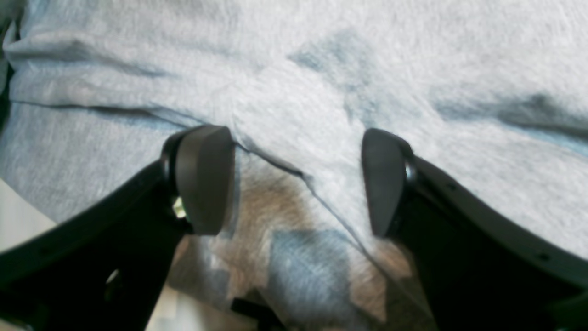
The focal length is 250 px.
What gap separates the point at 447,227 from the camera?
0.216ft

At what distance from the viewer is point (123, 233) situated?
2.47 inches

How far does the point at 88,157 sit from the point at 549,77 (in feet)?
0.796

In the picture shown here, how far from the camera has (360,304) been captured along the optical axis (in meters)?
0.114

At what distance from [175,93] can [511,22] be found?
0.171 meters

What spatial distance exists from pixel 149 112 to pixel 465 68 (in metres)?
0.155

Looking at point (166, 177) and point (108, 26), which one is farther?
point (108, 26)

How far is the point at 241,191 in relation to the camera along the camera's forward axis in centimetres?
13.5

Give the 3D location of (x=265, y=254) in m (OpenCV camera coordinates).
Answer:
(-0.014, 0.044, 0.126)

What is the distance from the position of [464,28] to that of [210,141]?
5.07 inches

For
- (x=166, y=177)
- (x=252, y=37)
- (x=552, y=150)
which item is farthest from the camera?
(x=252, y=37)

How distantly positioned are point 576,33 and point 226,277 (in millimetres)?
199

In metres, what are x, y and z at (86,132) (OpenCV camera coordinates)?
(-0.136, -0.022, 0.163)

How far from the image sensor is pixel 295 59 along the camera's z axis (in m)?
0.138

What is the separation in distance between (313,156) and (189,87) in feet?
0.272

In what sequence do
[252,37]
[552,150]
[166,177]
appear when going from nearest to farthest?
1. [166,177]
2. [552,150]
3. [252,37]

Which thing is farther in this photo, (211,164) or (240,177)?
(240,177)

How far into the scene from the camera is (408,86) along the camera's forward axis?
0.120m

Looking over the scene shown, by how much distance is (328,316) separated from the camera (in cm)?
11.7

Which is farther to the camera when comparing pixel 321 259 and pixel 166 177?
pixel 321 259

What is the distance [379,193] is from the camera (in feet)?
0.296

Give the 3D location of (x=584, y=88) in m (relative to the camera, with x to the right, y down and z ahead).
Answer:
(0.113, -0.030, 0.095)

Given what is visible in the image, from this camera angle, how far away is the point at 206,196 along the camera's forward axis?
86 mm
